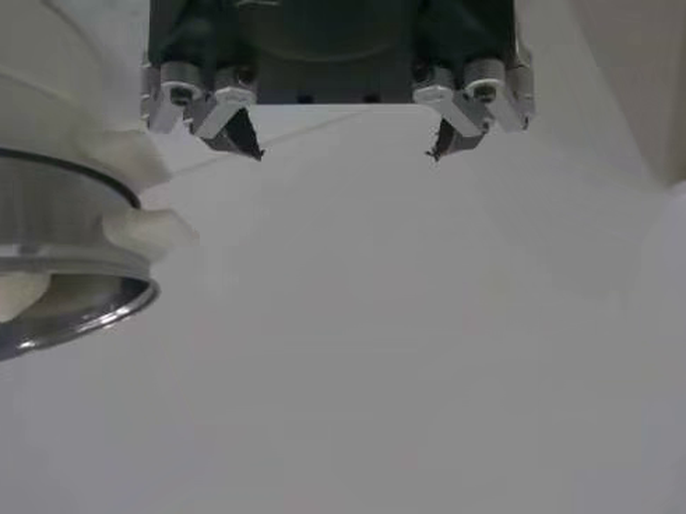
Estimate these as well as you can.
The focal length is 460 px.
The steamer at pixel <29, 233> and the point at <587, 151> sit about 64 cm from each other.
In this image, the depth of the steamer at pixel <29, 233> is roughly 26 cm.
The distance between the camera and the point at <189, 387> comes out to 63 cm.
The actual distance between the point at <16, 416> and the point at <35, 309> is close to 30 cm.
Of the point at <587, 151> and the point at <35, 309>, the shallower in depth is the point at <35, 309>.
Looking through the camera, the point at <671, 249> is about 58 cm away.
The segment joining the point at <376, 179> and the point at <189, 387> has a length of 38 cm.
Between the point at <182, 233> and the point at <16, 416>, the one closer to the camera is the point at <182, 233>.
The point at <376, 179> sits 65 cm from the camera.
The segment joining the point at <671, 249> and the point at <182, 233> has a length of 60 cm.
